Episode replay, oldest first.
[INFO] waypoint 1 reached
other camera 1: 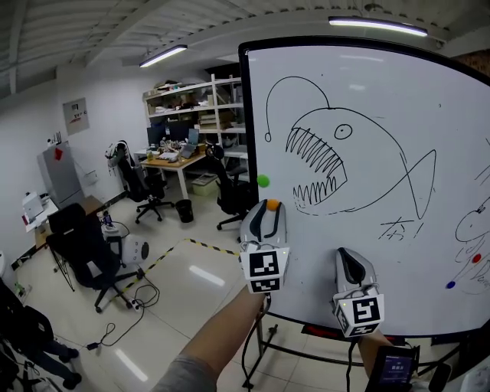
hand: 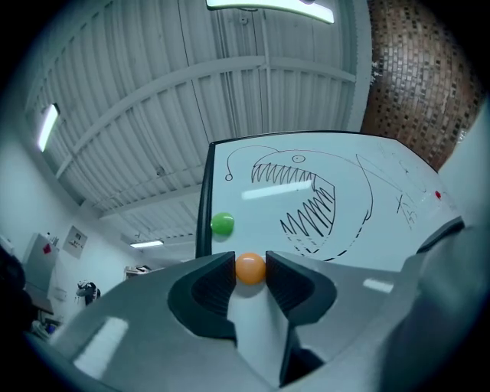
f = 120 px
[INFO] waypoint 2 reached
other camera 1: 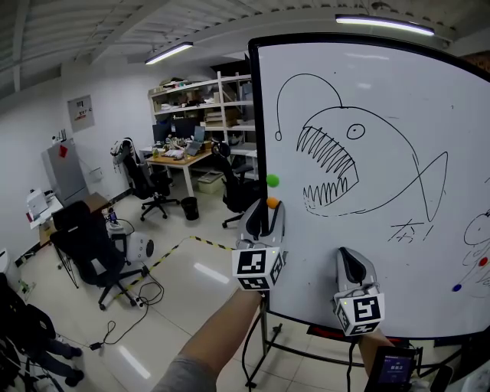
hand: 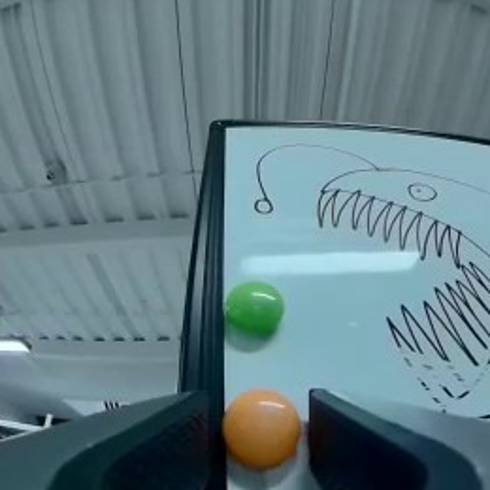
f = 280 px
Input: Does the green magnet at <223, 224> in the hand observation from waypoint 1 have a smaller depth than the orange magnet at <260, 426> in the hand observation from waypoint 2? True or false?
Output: false
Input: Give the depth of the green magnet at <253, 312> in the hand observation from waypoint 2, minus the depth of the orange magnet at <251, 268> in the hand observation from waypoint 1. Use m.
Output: 0.039
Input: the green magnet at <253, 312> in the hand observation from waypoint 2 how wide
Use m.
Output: 0.029
